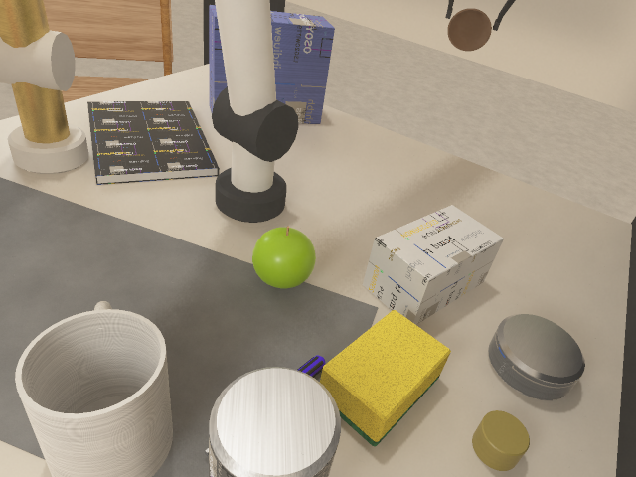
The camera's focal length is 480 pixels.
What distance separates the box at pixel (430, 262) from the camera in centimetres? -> 46.9
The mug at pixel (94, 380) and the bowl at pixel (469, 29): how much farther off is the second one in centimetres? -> 51.3
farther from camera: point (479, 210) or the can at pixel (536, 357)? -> point (479, 210)
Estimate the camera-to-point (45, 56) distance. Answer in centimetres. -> 54.0
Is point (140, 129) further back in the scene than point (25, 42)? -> yes
